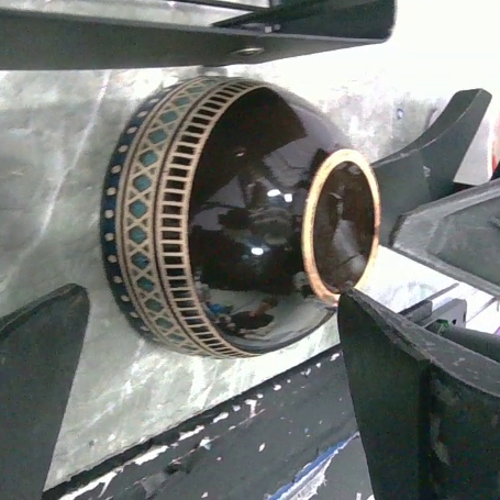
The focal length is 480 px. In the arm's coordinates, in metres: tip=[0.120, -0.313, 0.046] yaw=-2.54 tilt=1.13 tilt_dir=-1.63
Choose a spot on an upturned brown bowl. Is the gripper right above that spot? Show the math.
Upturned brown bowl: pixel (247, 226)
Going straight down, the gripper lands at: (210, 294)
Offset right in the image ≈ -0.001 m
Offset up in the image ≈ 0.021 m
Image right, in the arm's axes = (cos(yaw), sin(yaw)) = (cos(-2.54), sin(-2.54)) = (-0.824, -0.566)
Image up, in the arm's axes = (-sin(yaw), cos(yaw)) = (0.566, -0.824)
Move = offset right * image right + offset up * image up = -0.001 * (-0.824, -0.566) + 0.021 * (0.566, -0.824) = (0.013, -0.017) m
Goal = tip + move = (0.120, -0.313) + (0.013, -0.017) = (0.133, -0.330) m
Distance to move = sqrt(0.013^2 + (-0.017)^2) = 0.021 m
Lined up (within 0.02 m)? 0.021 >= 0.02, so no
